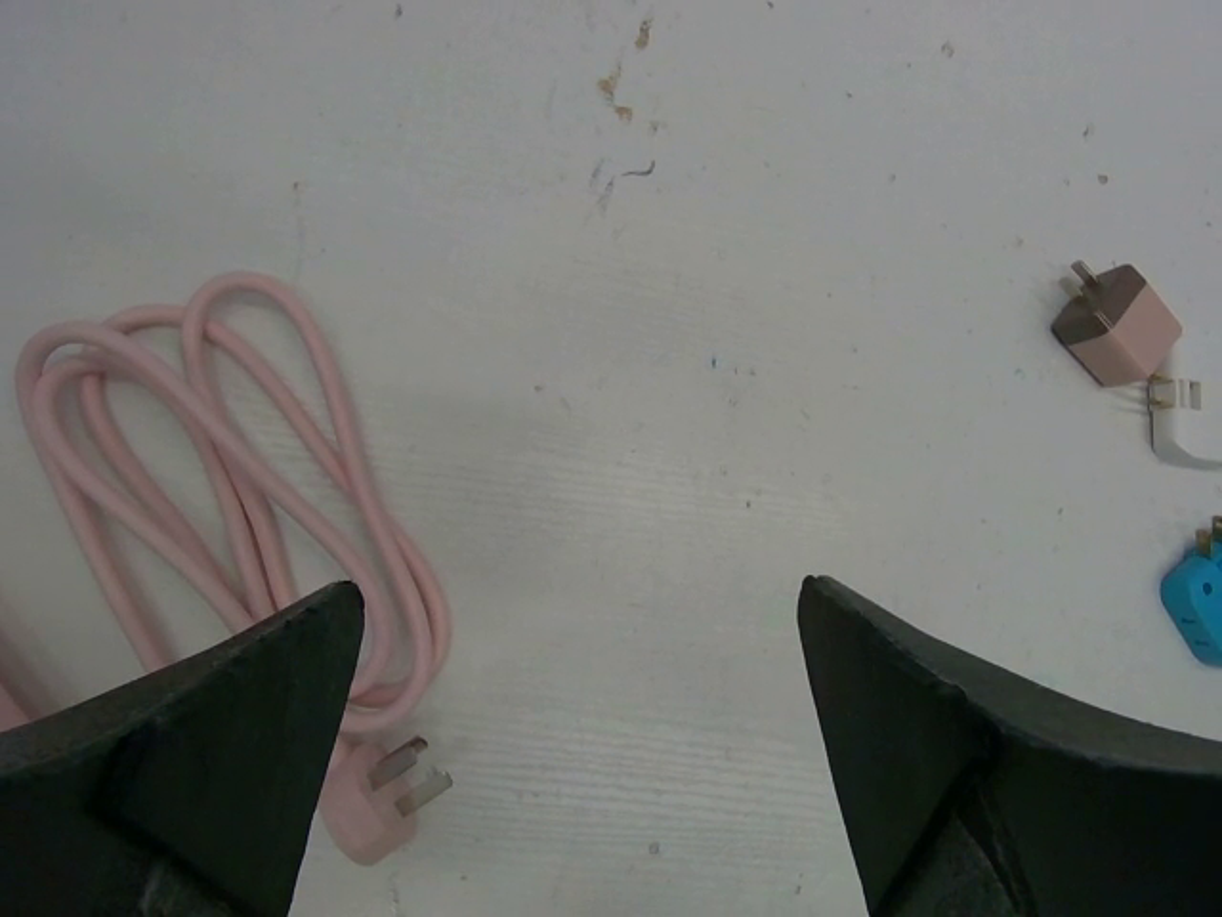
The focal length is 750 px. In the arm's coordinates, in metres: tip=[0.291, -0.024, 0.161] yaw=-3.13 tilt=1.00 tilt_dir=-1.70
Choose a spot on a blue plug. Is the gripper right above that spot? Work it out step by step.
Blue plug: at (1190, 591)
Going straight down, the gripper lands at: (516, 578)
Gap right in the image: about 0.319 m
Gap up in the image: about -0.006 m
Image right, in the arm's axes = (cos(yaw), sin(yaw)) = (cos(-3.13), sin(-3.13)) = (-1.000, -0.012)
Image up, in the arm's axes = (-sin(yaw), cos(yaw)) = (0.012, -1.000)
Move = gap right * image right + gap up * image up = 0.319 * (-1.000, -0.012) + (-0.006) * (0.012, -1.000) = (-0.319, 0.002) m
New position = tip + move = (0.291, -0.024) + (-0.319, 0.002) = (-0.028, -0.022) m
Distance to move = sqrt((-0.319)^2 + 0.002^2) = 0.319 m
Lined up (within 0.02 m)? 0.319 >= 0.02, so no
